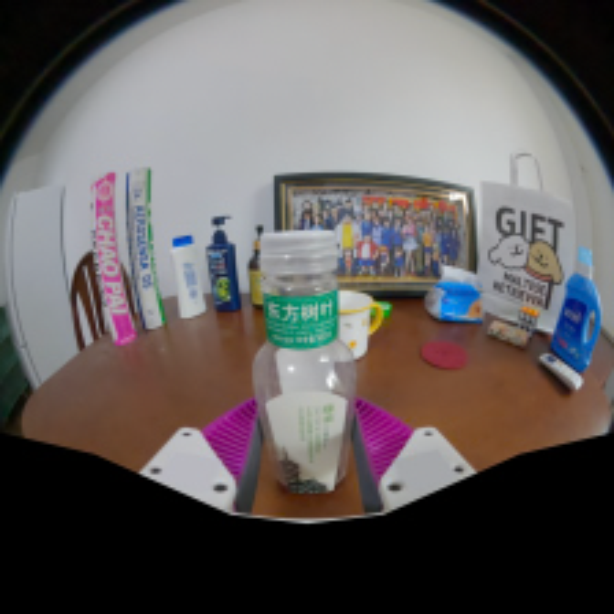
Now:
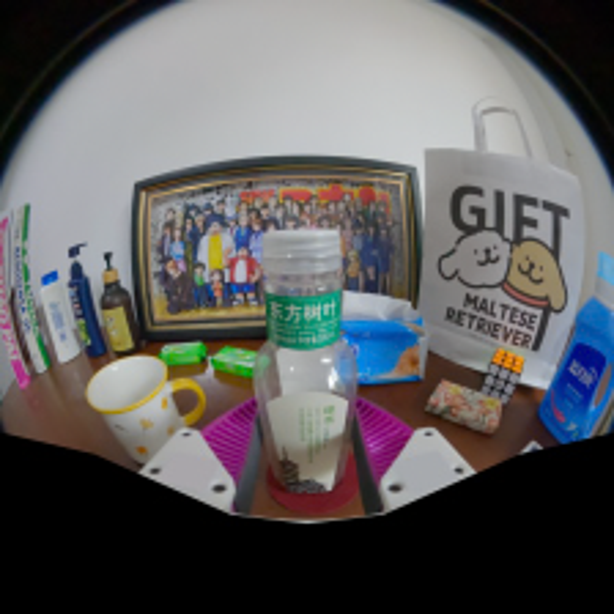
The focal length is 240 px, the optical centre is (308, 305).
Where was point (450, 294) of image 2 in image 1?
[495, 273]
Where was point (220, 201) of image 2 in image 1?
[348, 200]
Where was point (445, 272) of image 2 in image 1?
[492, 259]
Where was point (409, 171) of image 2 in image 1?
[469, 191]
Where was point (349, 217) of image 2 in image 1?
[433, 221]
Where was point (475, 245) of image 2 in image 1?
[509, 243]
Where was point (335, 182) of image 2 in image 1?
[423, 196]
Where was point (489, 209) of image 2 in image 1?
[517, 222]
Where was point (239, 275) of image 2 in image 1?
[365, 253]
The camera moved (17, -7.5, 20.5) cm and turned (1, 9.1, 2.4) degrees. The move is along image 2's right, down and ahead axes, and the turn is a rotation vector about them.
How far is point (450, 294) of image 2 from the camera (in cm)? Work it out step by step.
In image 1: (495, 273)
Lens distortion: too large to triangulate
Estimated depth ≈ 33.0 cm
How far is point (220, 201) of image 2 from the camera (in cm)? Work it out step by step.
In image 1: (348, 200)
Lens distortion: too large to triangulate
Estimated depth ≈ 40.9 cm
